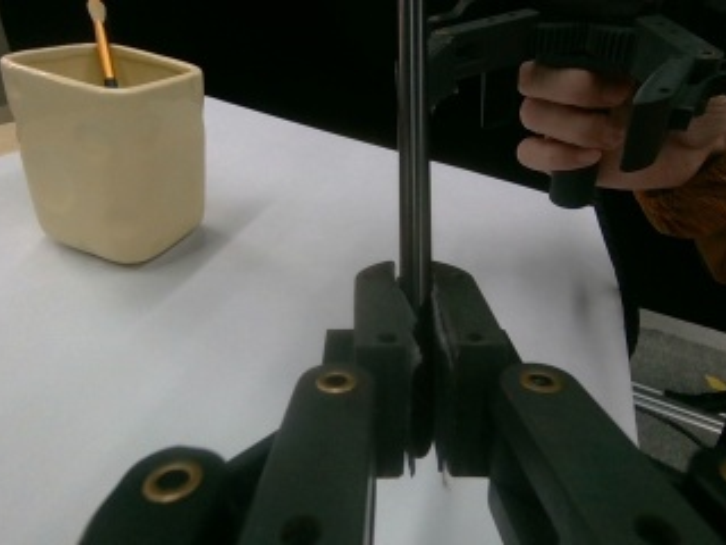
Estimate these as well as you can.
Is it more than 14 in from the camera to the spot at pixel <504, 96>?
no
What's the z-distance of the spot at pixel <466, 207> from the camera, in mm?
462 mm from the camera.
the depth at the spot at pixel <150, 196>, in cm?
Looks like 28.2 cm.
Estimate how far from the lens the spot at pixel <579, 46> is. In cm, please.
Roughly 21.4 cm from the viewpoint.
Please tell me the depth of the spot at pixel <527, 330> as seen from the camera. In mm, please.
Around 318 mm.
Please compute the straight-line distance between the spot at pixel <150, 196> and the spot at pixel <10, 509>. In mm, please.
About 167 mm apart.
